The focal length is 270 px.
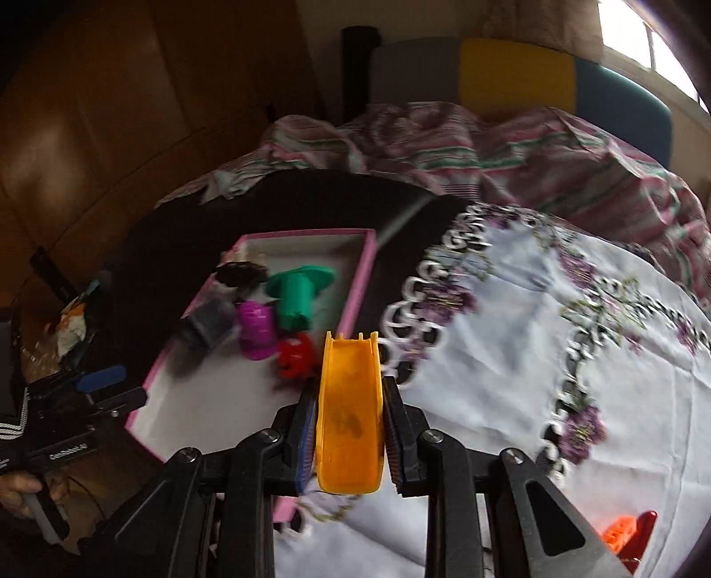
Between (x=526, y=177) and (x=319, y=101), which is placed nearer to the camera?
(x=526, y=177)

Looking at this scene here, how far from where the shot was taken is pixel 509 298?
0.255 metres

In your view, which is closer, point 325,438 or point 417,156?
point 325,438

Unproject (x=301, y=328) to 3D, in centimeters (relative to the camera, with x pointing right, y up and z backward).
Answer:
(-4.6, -1.7, -25.9)

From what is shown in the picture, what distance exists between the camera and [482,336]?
9.25 inches

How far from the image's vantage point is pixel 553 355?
208 mm

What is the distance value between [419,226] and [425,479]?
1.122ft

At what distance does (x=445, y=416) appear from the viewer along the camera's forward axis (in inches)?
7.72

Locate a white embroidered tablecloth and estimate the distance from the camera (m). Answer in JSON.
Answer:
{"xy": [533, 356], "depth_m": 0.212}

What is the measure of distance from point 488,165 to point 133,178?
115.0cm

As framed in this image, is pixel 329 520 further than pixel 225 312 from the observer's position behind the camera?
No

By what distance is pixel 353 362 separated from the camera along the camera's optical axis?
0.116 meters

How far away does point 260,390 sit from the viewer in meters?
0.235

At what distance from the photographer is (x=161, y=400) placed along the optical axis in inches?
9.43

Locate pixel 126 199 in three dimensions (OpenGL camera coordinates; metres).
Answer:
(-0.832, 0.415, -0.700)

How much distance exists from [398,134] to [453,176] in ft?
0.732

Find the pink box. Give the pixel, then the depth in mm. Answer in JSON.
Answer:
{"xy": [360, 276], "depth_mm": 264}

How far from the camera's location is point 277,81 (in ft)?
3.155

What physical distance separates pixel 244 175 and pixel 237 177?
0.061 ft
